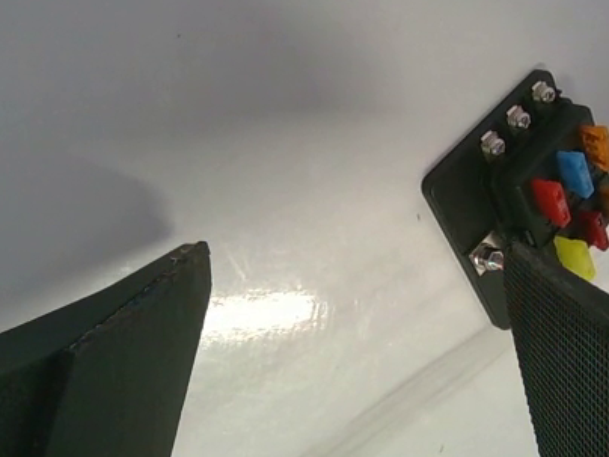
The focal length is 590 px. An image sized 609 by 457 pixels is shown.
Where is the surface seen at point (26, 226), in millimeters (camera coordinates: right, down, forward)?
(-66, -1, 145)

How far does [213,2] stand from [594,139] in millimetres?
142

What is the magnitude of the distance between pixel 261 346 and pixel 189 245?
52 millimetres

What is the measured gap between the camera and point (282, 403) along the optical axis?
0.201 meters

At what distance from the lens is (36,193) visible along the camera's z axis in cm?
14.4

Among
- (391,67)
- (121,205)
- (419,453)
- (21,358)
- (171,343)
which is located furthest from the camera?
(419,453)

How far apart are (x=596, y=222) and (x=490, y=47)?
3.07 inches

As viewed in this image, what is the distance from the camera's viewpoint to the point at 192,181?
0.531 feet

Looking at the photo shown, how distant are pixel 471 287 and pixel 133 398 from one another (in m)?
0.156

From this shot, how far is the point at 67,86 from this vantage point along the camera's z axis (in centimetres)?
14.0

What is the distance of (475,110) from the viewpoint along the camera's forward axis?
0.205m

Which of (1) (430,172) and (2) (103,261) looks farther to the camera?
(1) (430,172)

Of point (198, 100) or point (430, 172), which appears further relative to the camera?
point (430, 172)

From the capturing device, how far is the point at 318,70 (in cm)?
17.0

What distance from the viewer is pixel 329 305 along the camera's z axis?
0.198m

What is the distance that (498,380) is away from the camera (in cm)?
26.0

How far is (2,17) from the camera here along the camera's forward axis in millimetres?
129

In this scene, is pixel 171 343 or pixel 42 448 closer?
pixel 42 448

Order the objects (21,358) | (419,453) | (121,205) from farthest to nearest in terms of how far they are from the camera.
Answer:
1. (419,453)
2. (121,205)
3. (21,358)

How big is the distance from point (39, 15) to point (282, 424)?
14.3cm

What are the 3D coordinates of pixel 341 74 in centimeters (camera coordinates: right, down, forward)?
(1.1, -4.6, 17.4)

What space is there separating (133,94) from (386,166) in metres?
0.084

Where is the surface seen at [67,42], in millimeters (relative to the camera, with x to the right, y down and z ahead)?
(-54, -43, 137)
